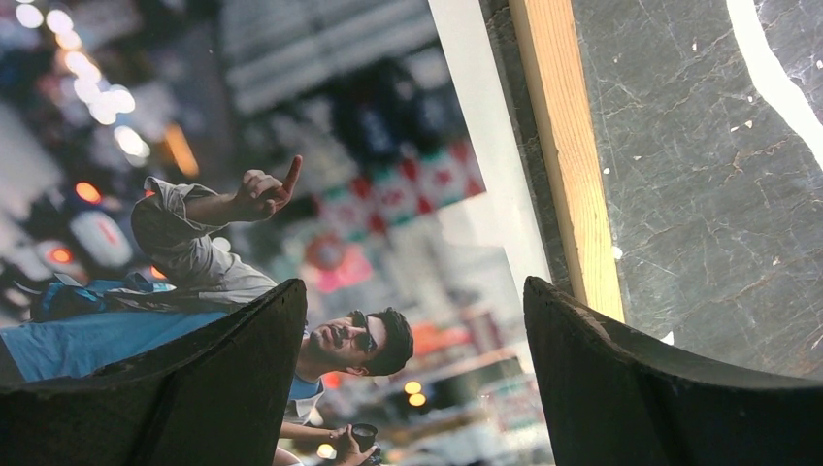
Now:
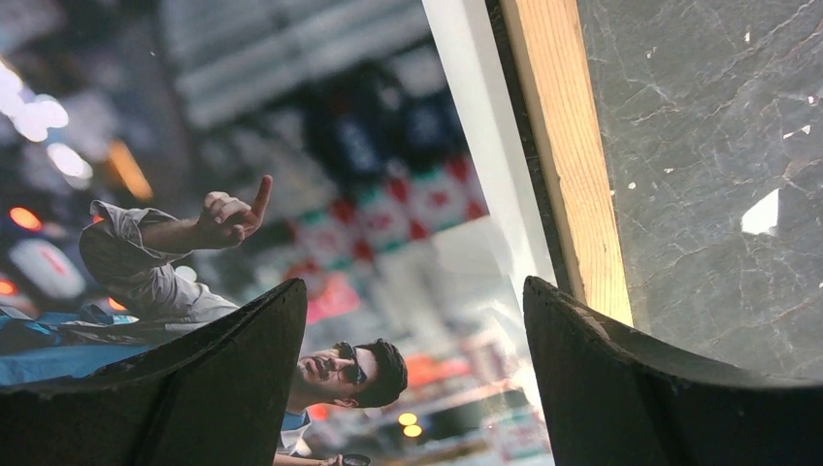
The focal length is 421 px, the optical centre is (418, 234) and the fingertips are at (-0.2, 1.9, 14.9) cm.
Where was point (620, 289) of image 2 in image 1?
[609, 253]
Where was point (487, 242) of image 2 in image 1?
[485, 217]
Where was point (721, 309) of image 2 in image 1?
[689, 284]
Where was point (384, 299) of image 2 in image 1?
[395, 269]
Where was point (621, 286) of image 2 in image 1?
[609, 251]
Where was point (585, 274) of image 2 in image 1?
[579, 238]
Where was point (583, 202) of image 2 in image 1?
[577, 173]
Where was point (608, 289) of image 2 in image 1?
[598, 253]
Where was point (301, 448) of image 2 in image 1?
[314, 417]
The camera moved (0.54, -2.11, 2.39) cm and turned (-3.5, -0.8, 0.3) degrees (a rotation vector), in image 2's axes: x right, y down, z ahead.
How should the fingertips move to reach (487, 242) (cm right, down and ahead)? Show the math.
In image 1: (485, 217)
Lens distortion: small
Corrected for the turn = (485, 217) rotated by (3.5, 0.8, -0.3) degrees = (491, 191)
Disparity in y = 191 − 242 = -51 px
Pixels from centre = 191 − 234 = -43 px
Depth = (focal length × move down − pixels from centre × move ahead) / disparity = (421 × (-2.11) − (-43) × 2.39) / (-51) = (-888.31 − (-102.77)) / (-51) = -785.54 / (-51) = 15.4 cm
Right of the camera = (x − centre x) × depth / focal length = (487 − 418) × 15.4 / 421 = 2.5 cm
Down from the camera = (y − centre y) × depth / focal length = (242 − 234) × 15.4 / 421 = 0.3 cm
Offset = (right, down, depth) − fingertips = (2.5, 0.3, 15.4) − (-0.2, 1.9, 14.9) = (2.7, -1.6, 0.5) cm
Between the fingers? maybe
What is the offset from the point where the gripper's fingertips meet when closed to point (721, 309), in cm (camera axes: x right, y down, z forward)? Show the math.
In image 1: (689, 284)
Lens distortion: small
Corrected for the turn = (689, 284) rotated by (3.5, 0.8, -0.3) degrees = (696, 257)
Disparity in y = 257 − 309 = -52 px
Pixels from centre = 257 − 234 = 23 px
Depth = (focal length × move down − pixels from centre × move ahead) / disparity = (421 × (-2.11) − 23 × 2.39) / (-52) = (-888.31 − 54.97) / (-52) = -943.28 / (-52) = 18.1 cm
Right of the camera ≈ 13.2 cm
Down from the camera ≈ 3.3 cm
Offset = (right, down, depth) − fingertips = (13.2, 3.3, 18.1) − (-0.2, 1.9, 14.9) = (13.4, 1.4, 3.2) cm
Between the fingers? no
